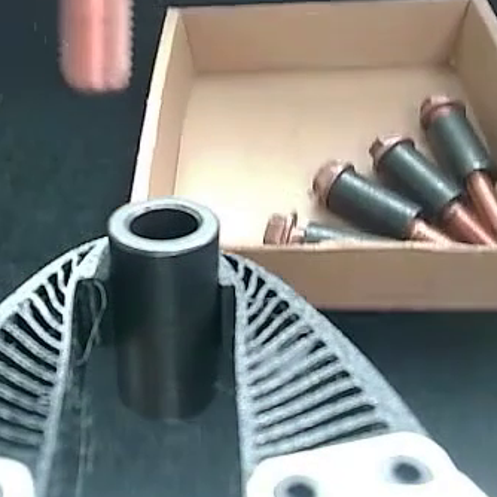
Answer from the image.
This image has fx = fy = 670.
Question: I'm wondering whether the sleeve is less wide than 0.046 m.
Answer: Yes.

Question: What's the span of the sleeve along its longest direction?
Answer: 0.040 m.

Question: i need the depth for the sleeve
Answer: 0.115 m.

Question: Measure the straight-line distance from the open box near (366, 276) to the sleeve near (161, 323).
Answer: 0.152 m.

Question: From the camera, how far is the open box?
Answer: 0.248 m.

